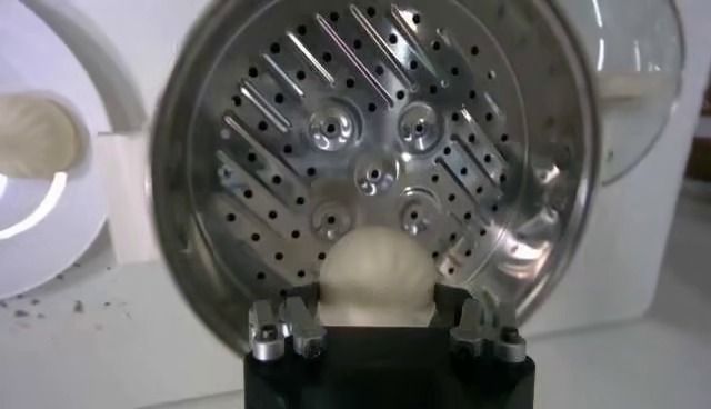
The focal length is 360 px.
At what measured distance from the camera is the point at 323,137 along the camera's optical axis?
27.6 cm

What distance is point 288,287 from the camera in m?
0.306

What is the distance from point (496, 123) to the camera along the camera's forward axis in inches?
12.15

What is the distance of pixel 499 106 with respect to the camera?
30.5cm

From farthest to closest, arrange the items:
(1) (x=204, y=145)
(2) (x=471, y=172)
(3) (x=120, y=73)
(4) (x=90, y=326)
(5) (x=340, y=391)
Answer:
(4) (x=90, y=326)
(3) (x=120, y=73)
(2) (x=471, y=172)
(1) (x=204, y=145)
(5) (x=340, y=391)

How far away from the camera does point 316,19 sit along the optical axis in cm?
25.3

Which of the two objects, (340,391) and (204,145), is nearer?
(340,391)

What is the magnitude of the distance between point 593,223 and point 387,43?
1.514ft

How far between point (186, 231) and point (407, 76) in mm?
194

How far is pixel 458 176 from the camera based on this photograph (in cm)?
31.1

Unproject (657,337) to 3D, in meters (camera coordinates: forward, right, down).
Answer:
(0.576, 0.475, 0.209)

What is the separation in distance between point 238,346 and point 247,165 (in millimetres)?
127

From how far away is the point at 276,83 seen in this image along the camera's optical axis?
25.9 cm

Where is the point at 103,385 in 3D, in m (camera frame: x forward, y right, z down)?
(0.444, -0.315, 0.220)

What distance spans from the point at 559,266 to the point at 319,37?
0.244m

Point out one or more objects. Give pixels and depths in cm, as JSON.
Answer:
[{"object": "bare perforated tray", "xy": [372, 156], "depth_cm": 28.8}]

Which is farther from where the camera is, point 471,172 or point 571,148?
point 471,172

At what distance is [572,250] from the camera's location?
269 millimetres
